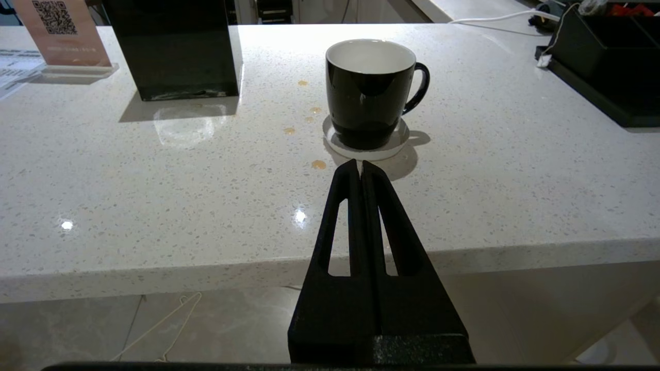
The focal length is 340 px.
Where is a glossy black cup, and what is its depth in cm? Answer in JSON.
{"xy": [368, 97], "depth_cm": 32.7}
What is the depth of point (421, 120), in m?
0.443
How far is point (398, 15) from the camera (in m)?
1.202
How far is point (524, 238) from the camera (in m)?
0.297
